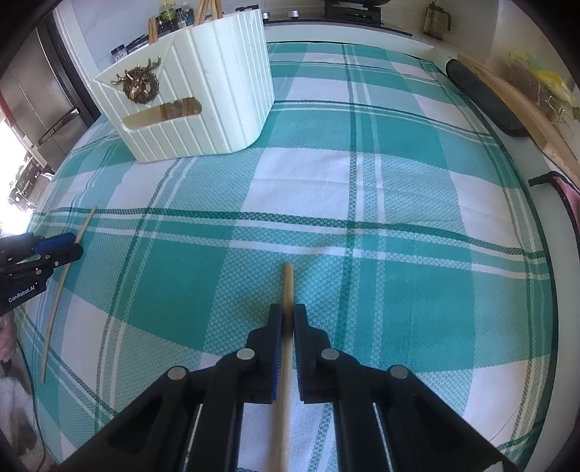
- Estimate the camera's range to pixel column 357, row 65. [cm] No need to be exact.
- 27 cm
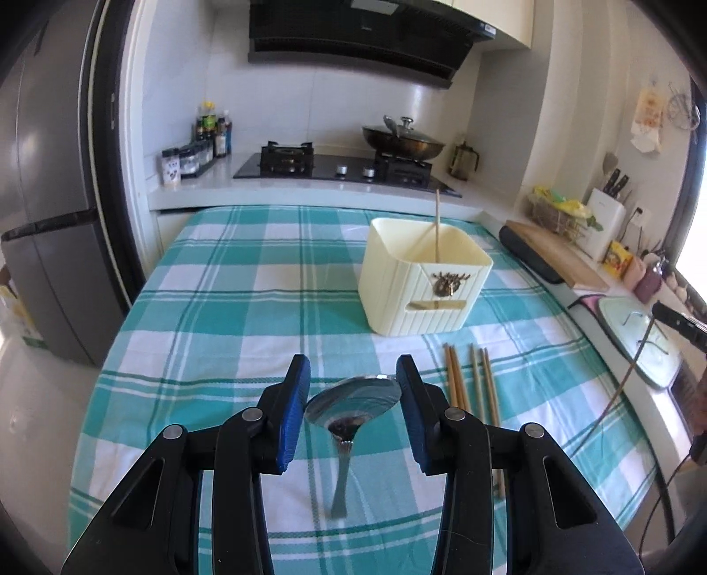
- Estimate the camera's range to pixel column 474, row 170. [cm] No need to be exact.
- 110 cm
